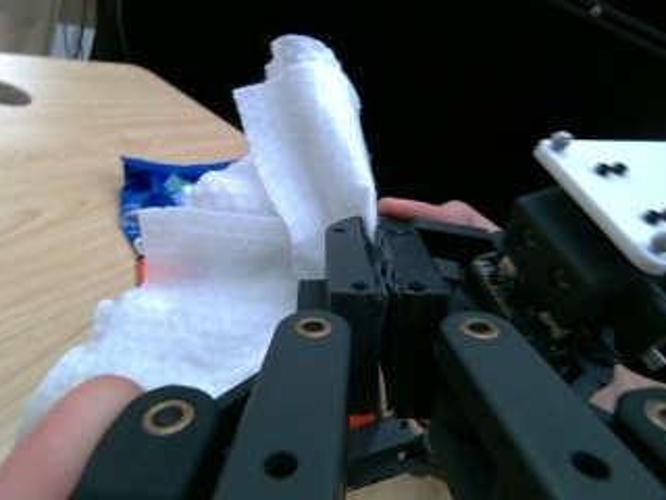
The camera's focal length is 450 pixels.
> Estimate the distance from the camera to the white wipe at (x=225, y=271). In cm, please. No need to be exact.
18 centimetres
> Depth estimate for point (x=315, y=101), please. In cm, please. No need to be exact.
15 centimetres
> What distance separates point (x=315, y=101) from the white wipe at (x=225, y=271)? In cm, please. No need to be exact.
8 centimetres
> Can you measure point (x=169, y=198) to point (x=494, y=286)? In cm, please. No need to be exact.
24 centimetres
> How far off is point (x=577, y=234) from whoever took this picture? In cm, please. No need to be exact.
15 centimetres
